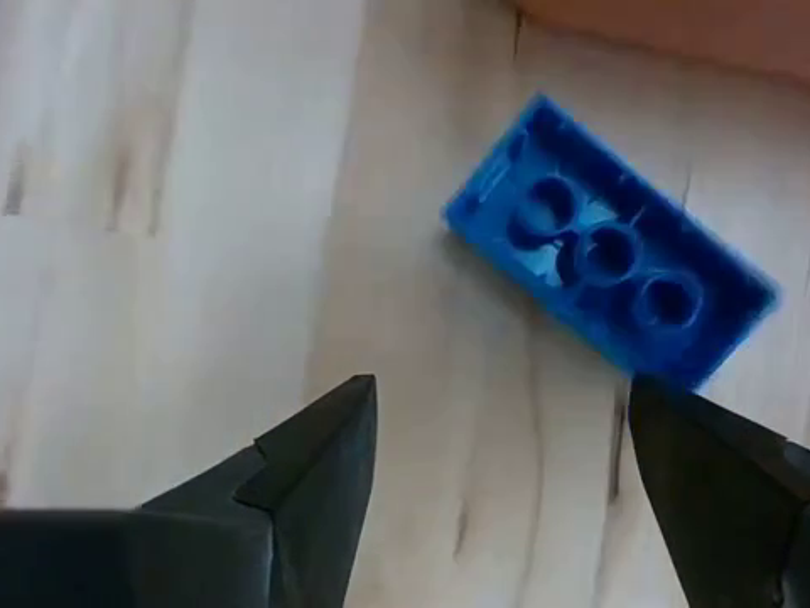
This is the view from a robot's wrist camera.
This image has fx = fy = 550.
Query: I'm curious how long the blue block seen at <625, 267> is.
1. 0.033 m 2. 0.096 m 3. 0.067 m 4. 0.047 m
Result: 3. 0.067 m
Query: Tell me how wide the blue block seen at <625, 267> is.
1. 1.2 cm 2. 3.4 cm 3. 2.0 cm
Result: 2. 3.4 cm
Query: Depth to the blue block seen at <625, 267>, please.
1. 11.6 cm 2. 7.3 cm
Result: 1. 11.6 cm
